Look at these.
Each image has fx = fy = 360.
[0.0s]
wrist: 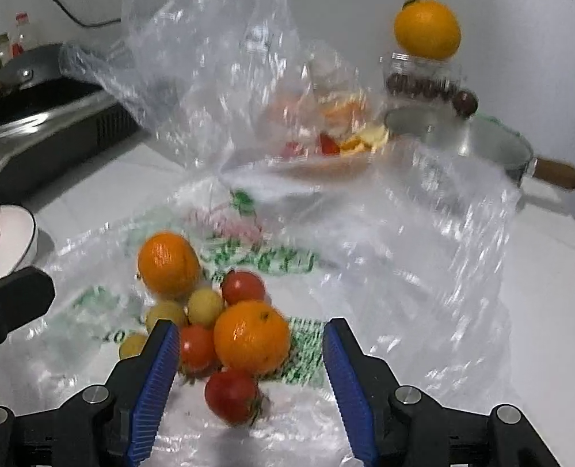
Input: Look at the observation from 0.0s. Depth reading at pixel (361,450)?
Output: 0.07 m
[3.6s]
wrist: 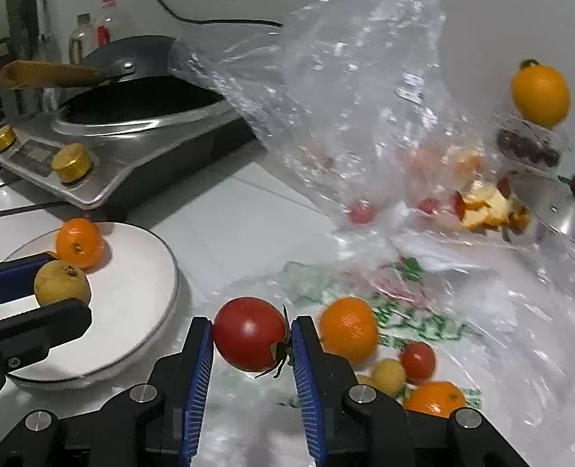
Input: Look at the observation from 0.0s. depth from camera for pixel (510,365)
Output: 0.18 m
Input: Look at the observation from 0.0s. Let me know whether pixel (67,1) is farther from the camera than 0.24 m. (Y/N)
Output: Y
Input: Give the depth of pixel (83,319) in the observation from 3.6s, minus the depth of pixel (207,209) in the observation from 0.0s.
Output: -0.15 m
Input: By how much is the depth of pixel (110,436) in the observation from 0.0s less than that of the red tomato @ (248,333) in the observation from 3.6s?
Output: 0.05 m
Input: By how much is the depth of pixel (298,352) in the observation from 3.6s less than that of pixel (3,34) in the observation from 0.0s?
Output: 0.47 m
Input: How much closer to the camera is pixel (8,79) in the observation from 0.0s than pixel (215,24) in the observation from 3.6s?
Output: 0.23 m
